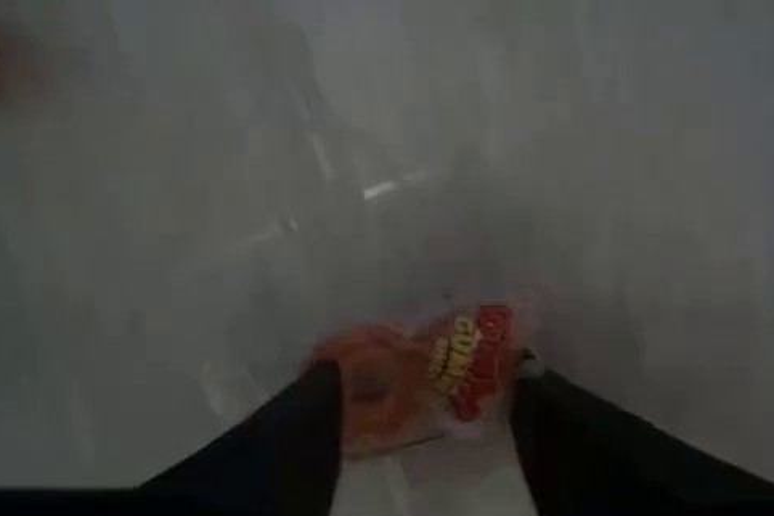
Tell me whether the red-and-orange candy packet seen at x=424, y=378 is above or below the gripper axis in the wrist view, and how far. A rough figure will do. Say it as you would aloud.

seven millimetres up

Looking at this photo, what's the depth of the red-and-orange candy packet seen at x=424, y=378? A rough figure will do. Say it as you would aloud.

ninety-six millimetres

